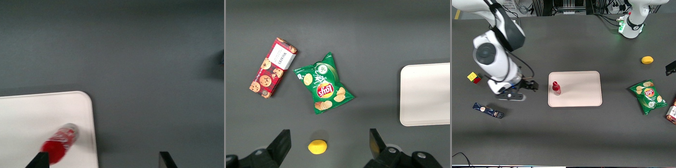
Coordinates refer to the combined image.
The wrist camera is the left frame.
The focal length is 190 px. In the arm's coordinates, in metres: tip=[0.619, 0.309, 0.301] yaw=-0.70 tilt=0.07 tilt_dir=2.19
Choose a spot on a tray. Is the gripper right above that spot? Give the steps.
Tray: pixel (0, 120)
Where the gripper would land: (119, 98)
Gap right in the image ≈ -0.312 m
Gap up in the image ≈ -0.053 m
Image right, in the arm's axes = (cos(yaw), sin(yaw)) = (cos(-0.70), sin(-0.70)) = (0.765, -0.644)
Image up, in the arm's axes = (-sin(yaw), cos(yaw)) = (0.644, 0.765)
Move = gap right × image right + gap up × image up = -0.312 × (0.765, -0.644) + (-0.053) × (0.644, 0.765) = (-0.273, 0.160) m
Goal = tip + move = (0.619, 0.309) + (-0.273, 0.160) = (0.346, 0.469) m
Length of the move = √((-0.273)² + 0.160²) = 0.316 m
Lined up (within 0.02 m)? 0.316 ≥ 0.02, so no
